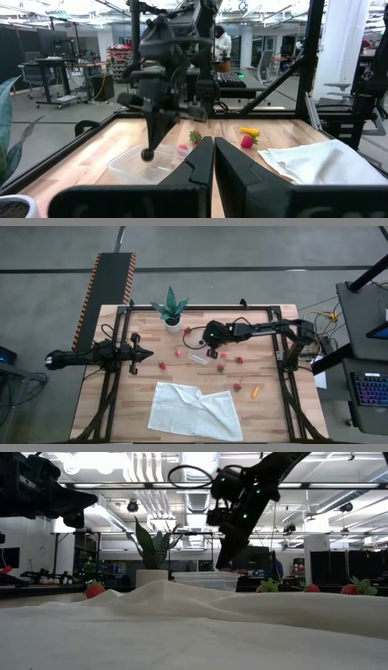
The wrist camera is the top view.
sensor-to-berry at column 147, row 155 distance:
0.4 m
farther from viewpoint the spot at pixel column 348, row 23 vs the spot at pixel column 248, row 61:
The spot at pixel column 248, row 61
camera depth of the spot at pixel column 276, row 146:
0.6 m
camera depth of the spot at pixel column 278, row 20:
4.7 m
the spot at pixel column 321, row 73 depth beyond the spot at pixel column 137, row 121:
2.4 m
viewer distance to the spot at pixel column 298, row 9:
4.6 m
